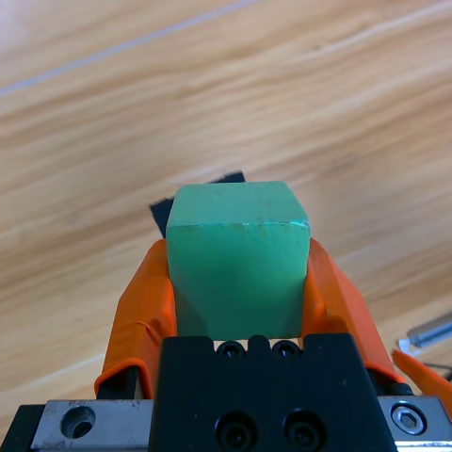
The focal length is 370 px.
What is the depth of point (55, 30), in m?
0.352
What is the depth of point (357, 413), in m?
0.064
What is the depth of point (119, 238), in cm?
38.4
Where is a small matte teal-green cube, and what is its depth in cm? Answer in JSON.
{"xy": [239, 237], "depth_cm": 10.9}
